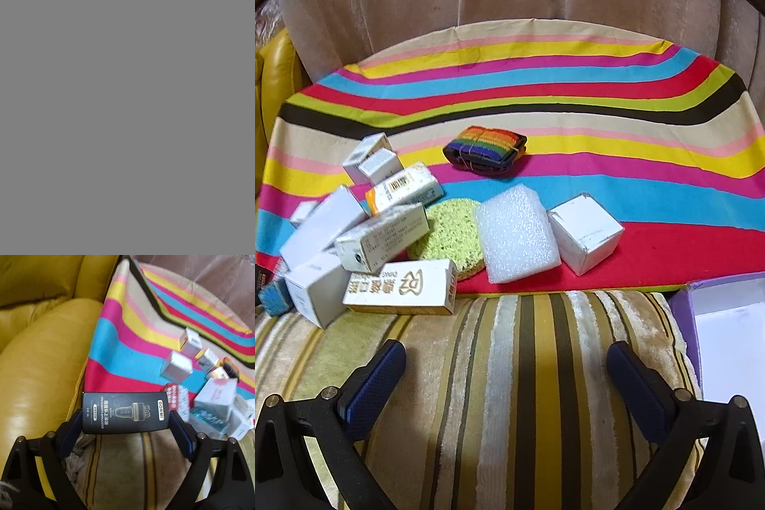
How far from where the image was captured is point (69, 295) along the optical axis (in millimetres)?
243

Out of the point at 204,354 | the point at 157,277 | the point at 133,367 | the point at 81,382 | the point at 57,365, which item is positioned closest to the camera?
the point at 57,365

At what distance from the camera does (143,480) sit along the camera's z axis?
0.093 metres

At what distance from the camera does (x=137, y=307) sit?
236 millimetres

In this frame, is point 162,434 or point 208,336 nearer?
point 162,434

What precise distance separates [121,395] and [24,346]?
0.561 feet

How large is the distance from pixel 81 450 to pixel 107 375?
0.374ft

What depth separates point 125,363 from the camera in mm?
201

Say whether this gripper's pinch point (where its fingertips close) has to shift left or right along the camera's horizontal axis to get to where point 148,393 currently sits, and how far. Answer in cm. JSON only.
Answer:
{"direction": "right", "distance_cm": 2.2}

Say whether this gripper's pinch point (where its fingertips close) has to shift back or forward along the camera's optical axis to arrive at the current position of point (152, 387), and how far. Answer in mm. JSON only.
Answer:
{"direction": "forward", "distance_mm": 61}

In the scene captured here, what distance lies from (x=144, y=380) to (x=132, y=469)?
135mm

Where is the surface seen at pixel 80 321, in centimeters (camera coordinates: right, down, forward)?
(-9.2, -11.9, 20.4)

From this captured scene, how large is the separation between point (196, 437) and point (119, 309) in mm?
202

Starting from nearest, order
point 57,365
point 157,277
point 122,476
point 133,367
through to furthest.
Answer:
1. point 122,476
2. point 57,365
3. point 133,367
4. point 157,277

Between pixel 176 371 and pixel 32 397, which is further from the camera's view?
pixel 176 371

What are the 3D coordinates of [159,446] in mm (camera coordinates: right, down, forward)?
(39, 77, 128)

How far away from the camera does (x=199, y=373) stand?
242mm

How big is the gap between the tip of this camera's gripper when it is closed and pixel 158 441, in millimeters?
59

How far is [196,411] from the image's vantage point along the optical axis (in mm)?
156

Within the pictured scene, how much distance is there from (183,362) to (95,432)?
0.548 feet

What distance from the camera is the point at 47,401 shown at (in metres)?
0.118

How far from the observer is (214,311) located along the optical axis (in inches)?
17.15

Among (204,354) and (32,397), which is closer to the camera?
(32,397)

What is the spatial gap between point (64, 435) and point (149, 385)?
150mm

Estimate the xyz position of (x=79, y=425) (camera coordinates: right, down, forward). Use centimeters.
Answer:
(-4.1, 3.7, 9.4)

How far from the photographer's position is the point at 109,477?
0.313 ft

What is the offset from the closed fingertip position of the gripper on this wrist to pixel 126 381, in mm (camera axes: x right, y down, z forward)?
(-1, -31, 54)
